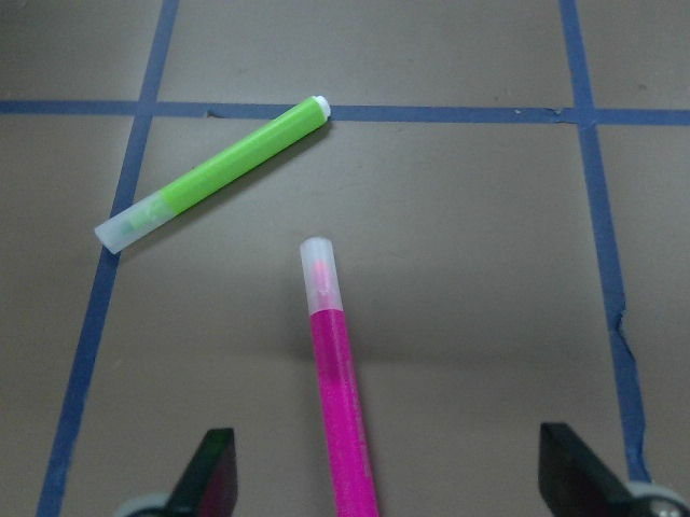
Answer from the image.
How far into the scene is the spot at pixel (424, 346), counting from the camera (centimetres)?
22.4 cm.
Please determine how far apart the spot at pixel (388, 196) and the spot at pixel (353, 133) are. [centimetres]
4.3 cm.
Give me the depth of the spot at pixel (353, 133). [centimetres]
26.8 cm.
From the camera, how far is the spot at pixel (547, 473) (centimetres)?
14.1 cm.
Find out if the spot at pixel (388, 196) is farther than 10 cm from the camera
Yes.
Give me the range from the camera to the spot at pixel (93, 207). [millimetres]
259 mm.
